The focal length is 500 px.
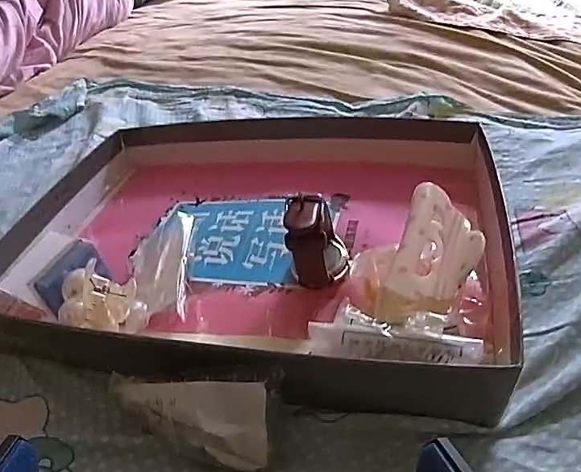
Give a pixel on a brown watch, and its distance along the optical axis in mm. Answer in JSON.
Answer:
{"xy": [313, 242], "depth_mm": 211}

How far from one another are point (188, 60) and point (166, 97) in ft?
0.531

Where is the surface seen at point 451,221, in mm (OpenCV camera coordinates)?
(79, -9, 233)

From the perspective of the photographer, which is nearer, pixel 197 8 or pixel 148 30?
pixel 148 30

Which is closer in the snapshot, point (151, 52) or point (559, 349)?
point (559, 349)

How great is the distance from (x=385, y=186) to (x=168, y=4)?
121.8 centimetres

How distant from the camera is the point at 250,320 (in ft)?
0.827

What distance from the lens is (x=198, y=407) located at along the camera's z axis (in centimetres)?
18.5

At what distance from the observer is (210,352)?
0.635 ft

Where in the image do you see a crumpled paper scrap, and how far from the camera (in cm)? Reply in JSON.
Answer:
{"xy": [206, 416], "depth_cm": 18.3}

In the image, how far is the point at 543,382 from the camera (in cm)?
20.0

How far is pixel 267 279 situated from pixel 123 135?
0.220 metres

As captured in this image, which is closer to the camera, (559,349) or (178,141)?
(559,349)

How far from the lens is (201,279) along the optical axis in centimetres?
28.4

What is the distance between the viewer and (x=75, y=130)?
56.2cm

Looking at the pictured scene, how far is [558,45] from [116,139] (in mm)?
603

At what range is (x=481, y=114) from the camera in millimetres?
419

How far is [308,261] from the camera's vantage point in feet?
0.745

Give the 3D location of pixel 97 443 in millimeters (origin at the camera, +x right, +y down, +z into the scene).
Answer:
(-87, 93, 197)

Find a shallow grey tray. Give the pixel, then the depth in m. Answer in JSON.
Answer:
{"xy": [392, 378], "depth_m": 0.182}
